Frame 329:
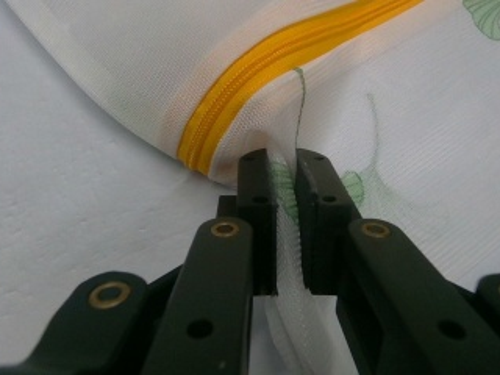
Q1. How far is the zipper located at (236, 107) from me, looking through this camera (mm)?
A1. 106

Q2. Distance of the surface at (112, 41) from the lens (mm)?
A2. 115

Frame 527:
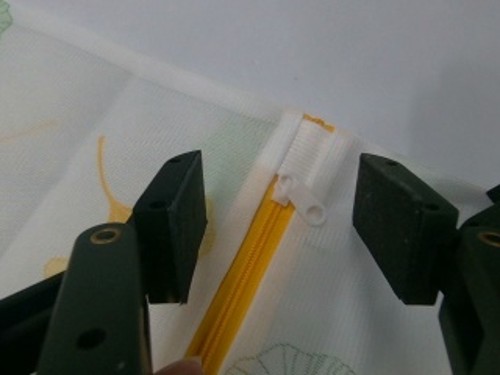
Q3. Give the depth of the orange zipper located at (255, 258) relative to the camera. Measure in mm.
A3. 112

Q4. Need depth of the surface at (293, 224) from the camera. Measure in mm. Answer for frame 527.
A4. 118

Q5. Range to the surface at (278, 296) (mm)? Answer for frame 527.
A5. 108

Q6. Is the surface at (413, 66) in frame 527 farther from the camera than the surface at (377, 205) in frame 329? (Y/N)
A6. Y

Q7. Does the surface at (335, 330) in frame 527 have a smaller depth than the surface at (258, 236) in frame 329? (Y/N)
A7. N

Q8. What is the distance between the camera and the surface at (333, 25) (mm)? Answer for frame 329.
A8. 121

